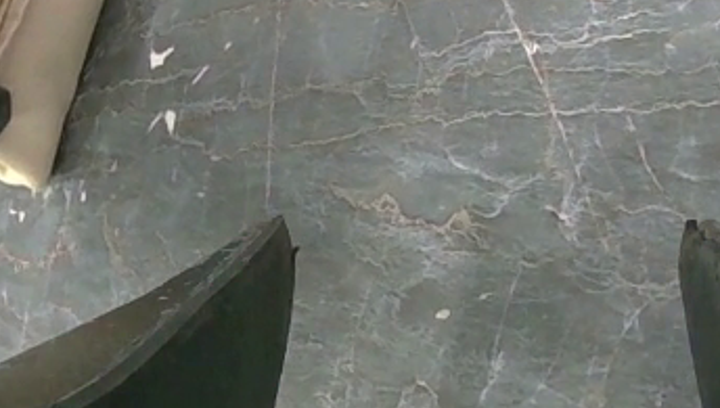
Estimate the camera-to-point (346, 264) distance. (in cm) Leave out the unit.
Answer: 24.0
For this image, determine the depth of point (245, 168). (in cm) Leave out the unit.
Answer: 27.1
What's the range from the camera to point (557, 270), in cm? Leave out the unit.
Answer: 20.3
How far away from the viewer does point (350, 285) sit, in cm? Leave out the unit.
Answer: 23.8
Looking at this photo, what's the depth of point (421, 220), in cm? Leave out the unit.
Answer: 22.9
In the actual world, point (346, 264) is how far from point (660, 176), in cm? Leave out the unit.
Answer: 8.6
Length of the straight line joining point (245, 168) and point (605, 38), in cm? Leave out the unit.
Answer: 11.4
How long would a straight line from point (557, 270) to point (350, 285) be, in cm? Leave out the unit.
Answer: 5.9
